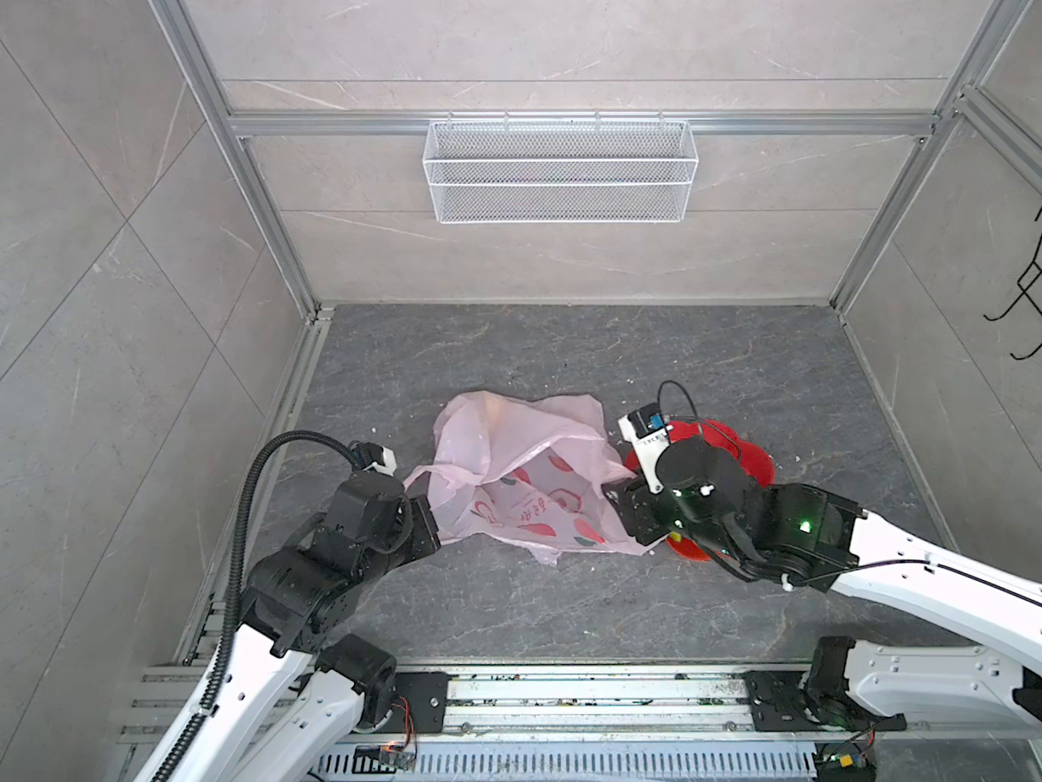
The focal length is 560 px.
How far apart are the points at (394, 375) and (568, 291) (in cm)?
42.1
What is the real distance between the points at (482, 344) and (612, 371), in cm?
27.7
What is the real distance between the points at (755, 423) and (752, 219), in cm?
40.4
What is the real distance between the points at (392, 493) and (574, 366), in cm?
62.0
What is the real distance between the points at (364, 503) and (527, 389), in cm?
58.6
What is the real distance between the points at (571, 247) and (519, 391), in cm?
31.5
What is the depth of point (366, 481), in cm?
54.5
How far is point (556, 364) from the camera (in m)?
1.129
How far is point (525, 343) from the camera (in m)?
1.165
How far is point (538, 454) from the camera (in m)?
0.810
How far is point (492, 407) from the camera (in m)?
0.980
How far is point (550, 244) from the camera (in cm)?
115.6
